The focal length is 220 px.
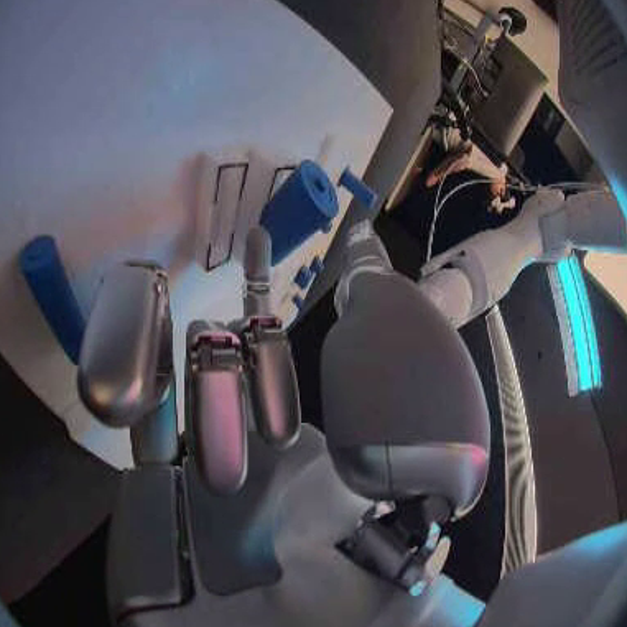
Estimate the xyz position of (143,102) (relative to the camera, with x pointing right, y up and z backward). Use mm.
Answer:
(-58, 58, -48)

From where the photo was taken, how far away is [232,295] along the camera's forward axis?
18.2 cm

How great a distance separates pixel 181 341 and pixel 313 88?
17.3 cm

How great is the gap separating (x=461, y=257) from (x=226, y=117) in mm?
403

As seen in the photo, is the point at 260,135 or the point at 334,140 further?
the point at 334,140

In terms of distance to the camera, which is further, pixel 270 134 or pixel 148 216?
pixel 270 134

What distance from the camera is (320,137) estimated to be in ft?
0.497

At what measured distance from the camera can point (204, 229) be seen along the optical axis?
0.107 meters

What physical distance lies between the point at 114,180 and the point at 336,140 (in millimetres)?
176

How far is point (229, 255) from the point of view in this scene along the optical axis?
0.136m

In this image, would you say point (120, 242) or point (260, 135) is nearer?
point (120, 242)

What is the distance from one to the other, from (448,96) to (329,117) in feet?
2.540

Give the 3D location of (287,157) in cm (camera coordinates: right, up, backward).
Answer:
(-1.7, 8.5, -13.5)

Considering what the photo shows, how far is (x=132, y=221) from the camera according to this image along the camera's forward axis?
0.232 ft

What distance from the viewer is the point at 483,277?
32.6cm

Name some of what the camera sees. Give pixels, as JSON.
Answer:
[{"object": "blue cylinder", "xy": [298, 209]}]

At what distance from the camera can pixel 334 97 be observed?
0.134 metres

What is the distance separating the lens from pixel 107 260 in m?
0.068
